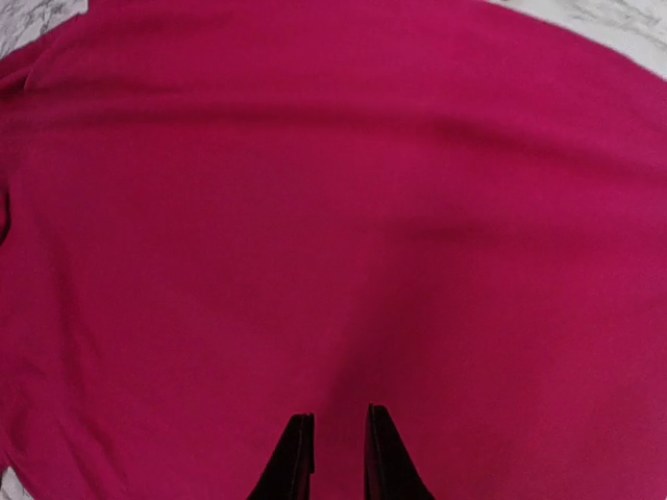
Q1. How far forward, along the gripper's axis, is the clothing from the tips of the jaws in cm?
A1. Approximately 9.0 centimeters.

